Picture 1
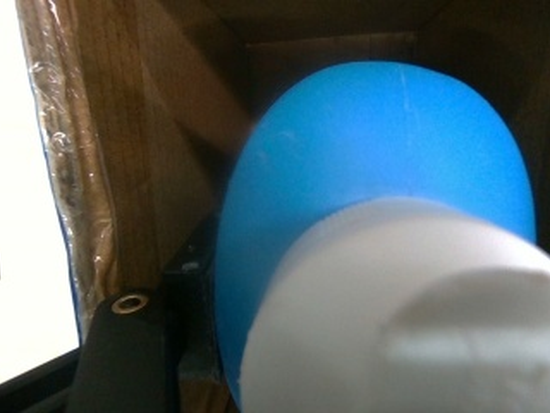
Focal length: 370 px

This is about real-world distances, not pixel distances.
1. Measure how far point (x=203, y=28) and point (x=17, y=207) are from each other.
22.0 cm.
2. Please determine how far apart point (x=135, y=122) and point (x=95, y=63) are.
1.5 cm.
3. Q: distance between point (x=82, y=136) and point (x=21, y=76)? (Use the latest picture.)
23.1 cm.
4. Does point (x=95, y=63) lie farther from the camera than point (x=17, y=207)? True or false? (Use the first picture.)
False.
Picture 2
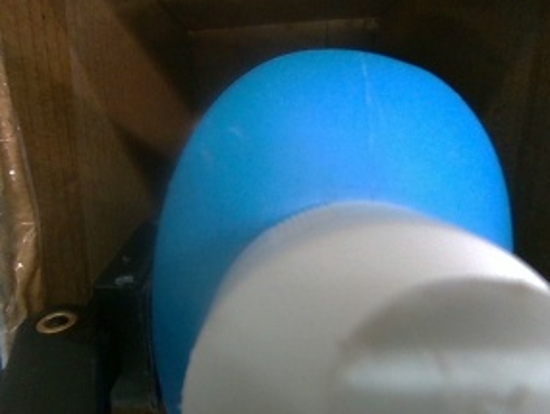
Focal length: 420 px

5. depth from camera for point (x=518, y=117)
8.9 cm.
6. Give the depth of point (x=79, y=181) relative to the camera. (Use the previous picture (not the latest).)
6.4 cm.
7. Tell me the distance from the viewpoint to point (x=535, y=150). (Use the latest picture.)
9.0 cm.
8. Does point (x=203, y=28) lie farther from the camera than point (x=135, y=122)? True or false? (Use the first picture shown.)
True.
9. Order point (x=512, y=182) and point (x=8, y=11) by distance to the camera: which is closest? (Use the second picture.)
Point (x=8, y=11).
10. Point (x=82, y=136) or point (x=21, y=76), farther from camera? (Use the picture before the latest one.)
Point (x=21, y=76).
